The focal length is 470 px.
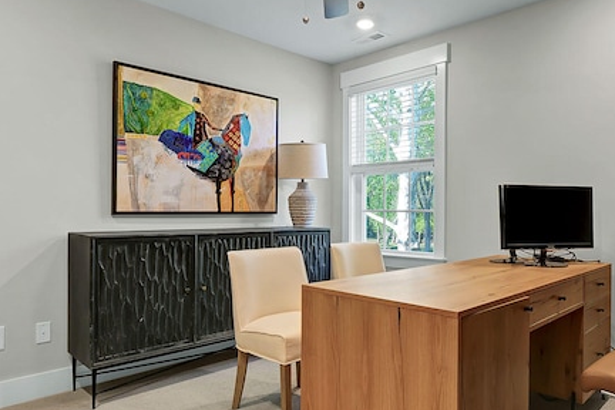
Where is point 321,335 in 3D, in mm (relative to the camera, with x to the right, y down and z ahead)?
(57, 497, 1789)

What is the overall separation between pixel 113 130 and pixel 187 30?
0.93 meters

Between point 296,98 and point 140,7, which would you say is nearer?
point 140,7

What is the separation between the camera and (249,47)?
3.93 metres

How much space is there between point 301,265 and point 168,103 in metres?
1.50

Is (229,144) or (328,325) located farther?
(229,144)

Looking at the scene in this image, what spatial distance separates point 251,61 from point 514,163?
221cm

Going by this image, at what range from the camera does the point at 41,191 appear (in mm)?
2982

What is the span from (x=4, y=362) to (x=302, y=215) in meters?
2.07

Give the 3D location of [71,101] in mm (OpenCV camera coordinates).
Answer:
(-1416, -625, 3095)

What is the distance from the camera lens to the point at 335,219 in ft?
14.7

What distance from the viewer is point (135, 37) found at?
3.34m

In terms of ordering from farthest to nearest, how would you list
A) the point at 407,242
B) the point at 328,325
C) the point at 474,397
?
the point at 407,242 → the point at 328,325 → the point at 474,397

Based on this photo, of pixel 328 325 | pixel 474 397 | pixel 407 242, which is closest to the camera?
pixel 474 397

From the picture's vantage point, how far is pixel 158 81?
3.39 meters

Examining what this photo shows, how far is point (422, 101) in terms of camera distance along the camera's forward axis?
3806mm

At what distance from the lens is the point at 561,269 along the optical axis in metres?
2.33

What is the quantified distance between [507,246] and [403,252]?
1439 millimetres

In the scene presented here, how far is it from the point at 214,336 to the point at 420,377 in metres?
2.00

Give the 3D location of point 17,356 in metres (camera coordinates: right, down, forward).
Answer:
(-1.64, 0.87, 2.90)

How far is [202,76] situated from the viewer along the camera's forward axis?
3642 millimetres

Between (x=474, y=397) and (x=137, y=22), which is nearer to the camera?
(x=474, y=397)

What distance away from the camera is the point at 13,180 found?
289 cm
